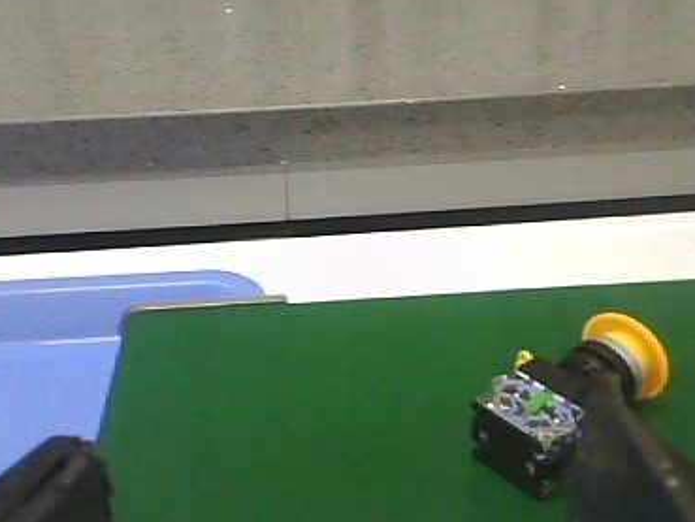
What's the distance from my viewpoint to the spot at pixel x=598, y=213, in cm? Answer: 63.3 cm
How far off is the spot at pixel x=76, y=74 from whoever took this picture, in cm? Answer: 62.5 cm
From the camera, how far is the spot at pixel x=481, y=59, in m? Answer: 0.635 m
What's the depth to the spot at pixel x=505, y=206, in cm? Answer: 62.7 cm
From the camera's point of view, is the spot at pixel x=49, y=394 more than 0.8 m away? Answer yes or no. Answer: no
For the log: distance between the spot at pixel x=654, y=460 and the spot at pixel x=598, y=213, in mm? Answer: 557 mm
